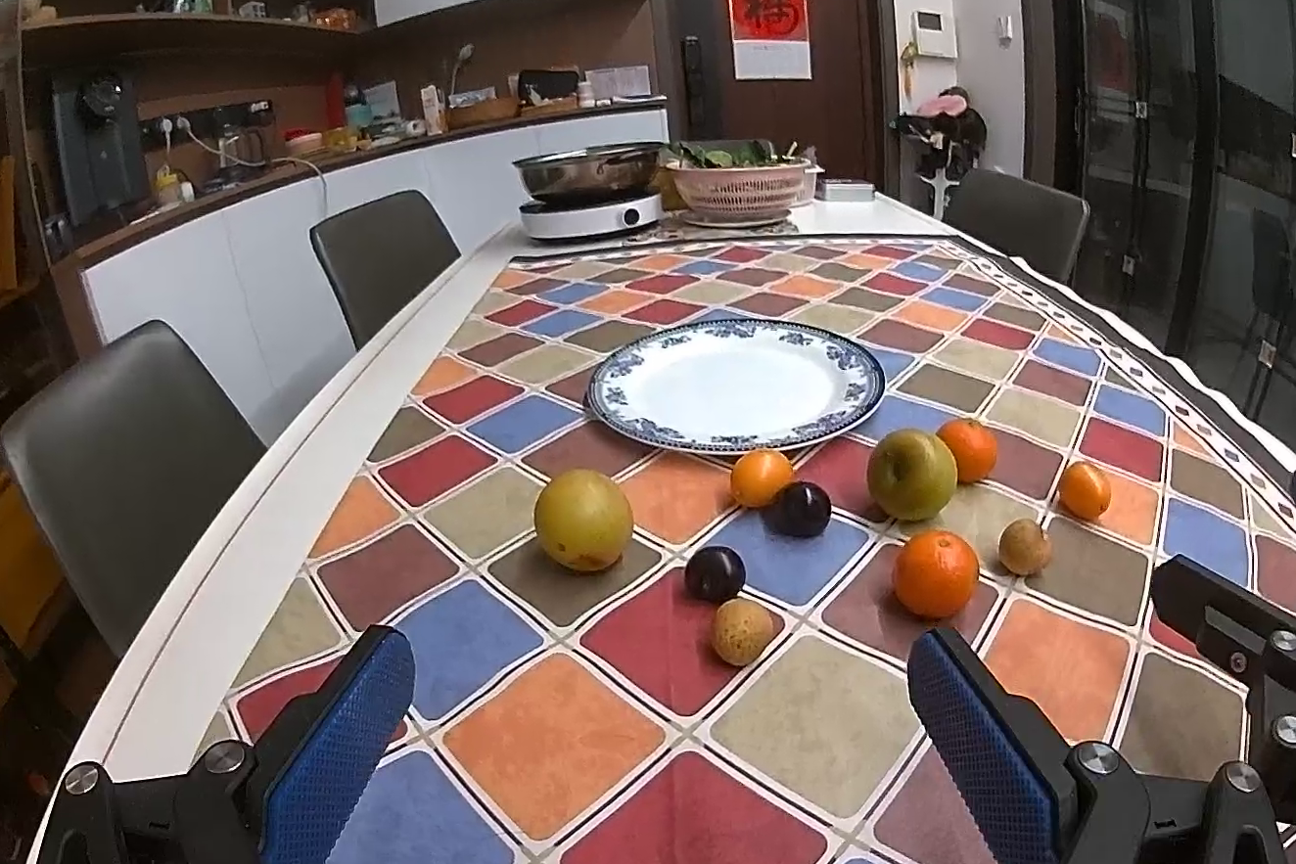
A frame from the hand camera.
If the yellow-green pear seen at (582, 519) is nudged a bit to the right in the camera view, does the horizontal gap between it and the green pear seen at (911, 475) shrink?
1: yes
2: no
1

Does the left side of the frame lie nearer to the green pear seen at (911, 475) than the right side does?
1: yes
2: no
2

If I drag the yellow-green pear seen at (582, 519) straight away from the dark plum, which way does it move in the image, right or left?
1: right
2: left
2

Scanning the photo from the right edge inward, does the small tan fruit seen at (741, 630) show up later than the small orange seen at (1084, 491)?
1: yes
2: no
1

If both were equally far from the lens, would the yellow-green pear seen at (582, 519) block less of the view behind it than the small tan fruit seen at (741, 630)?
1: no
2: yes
1

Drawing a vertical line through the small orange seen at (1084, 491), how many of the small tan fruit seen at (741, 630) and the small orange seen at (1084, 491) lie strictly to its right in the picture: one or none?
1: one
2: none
2

